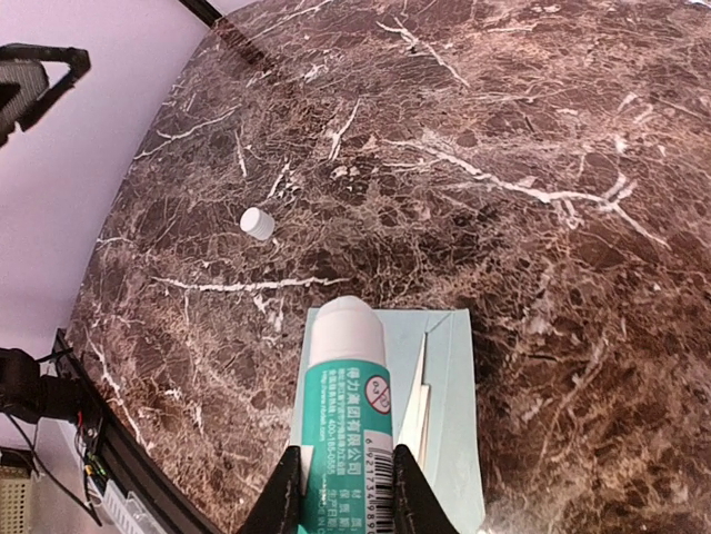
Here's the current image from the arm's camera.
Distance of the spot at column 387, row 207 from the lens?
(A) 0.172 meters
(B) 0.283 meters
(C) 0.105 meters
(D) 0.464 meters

(B) 0.283 meters

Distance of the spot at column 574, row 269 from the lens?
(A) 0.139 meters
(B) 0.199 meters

(B) 0.199 meters

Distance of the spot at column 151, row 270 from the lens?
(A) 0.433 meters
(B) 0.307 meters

(A) 0.433 meters

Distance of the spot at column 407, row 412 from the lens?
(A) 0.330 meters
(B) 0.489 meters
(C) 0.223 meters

(C) 0.223 meters

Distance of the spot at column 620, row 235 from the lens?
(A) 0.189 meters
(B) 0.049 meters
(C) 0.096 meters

(A) 0.189 meters

